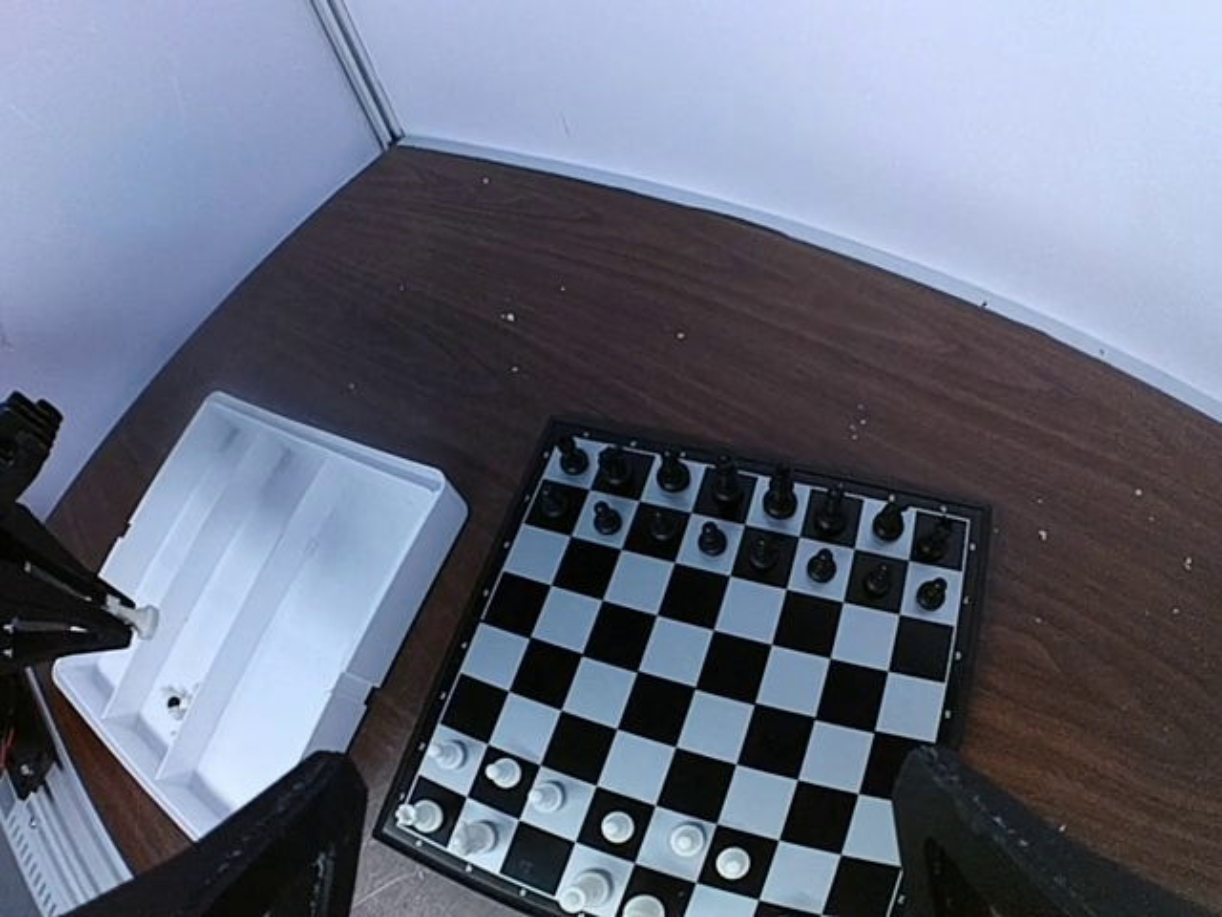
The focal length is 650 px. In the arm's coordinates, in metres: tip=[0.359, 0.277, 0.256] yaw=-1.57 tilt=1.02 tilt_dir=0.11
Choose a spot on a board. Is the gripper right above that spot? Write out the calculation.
Board: pixel (726, 652)
Going straight down, the gripper lands at: (714, 823)
Offset right in the picture ≈ 0.011 m
Offset up in the picture ≈ 0.088 m
Picture right, in the arm's axes = (cos(yaw), sin(yaw)) = (cos(-1.57), sin(-1.57)) = (0.001, -1.000)
Picture up, in the arm's axes = (-sin(yaw), cos(yaw)) = (1.000, 0.001)
Move = offset right * picture right + offset up * picture up = 0.011 * (0.001, -1.000) + 0.088 * (1.000, 0.001) = (0.088, -0.011) m
Target = tip + move = (0.359, 0.277) + (0.088, -0.011) = (0.447, 0.266) m
Distance to move = sqrt(0.088^2 + (-0.011)^2) = 0.089 m
Lined up (within 0.02 m)? 0.089 >= 0.02, so no
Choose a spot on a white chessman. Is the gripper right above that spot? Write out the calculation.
White chessman: pixel (144, 616)
Going straight down, the gripper lands at: (714, 823)
Offset right in the picture ≈ -0.246 m
Offset up in the picture ≈ 0.067 m
Picture right, in the arm's axes = (cos(yaw), sin(yaw)) = (cos(-1.57), sin(-1.57)) = (0.001, -1.000)
Picture up, in the arm's axes = (-sin(yaw), cos(yaw)) = (1.000, 0.001)
Move = offset right * picture right + offset up * picture up = -0.246 * (0.001, -1.000) + 0.067 * (1.000, 0.001) = (0.067, 0.246) m
Target = tip + move = (0.359, 0.277) + (0.067, 0.246) = (0.426, 0.523) m
Distance to move = sqrt(0.067^2 + 0.246^2) = 0.255 m
Lined up (within 0.02 m)? 0.255 >= 0.02, so no
